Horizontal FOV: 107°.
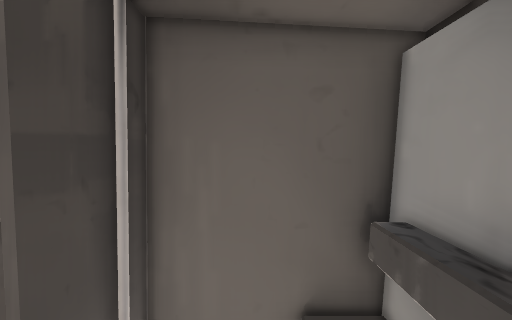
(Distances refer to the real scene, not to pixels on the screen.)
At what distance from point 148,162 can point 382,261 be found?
253mm

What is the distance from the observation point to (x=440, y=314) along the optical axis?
0.403 feet

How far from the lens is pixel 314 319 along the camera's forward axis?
0.711 ft

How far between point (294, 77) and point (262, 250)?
0.20 metres

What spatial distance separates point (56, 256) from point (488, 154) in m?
0.29

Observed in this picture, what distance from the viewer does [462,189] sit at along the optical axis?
148 millimetres

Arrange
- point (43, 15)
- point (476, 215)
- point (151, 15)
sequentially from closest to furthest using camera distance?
point (43, 15)
point (476, 215)
point (151, 15)

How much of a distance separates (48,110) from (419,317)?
13.10 inches

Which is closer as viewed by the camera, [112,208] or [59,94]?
[59,94]

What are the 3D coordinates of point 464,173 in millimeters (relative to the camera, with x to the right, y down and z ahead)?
(160, 10, 147)

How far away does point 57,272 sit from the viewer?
117 millimetres

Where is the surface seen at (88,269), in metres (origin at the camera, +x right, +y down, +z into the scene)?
(-0.122, 0.080, 0.140)

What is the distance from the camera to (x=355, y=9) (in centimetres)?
18.1

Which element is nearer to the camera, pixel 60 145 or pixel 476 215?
pixel 60 145

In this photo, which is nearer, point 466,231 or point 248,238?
point 466,231

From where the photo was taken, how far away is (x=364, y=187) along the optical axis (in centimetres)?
22.0

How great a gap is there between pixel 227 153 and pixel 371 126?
164 mm

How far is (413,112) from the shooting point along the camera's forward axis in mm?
195

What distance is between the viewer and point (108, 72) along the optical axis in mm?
154

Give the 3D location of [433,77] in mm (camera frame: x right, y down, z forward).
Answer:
(161, -75, 175)

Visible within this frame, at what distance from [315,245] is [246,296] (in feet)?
0.33

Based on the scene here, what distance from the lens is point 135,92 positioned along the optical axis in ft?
0.63

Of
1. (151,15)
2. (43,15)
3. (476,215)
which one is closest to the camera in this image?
(43,15)
